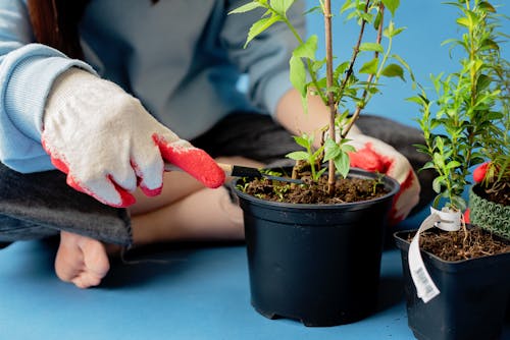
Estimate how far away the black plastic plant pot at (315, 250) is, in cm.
134.8
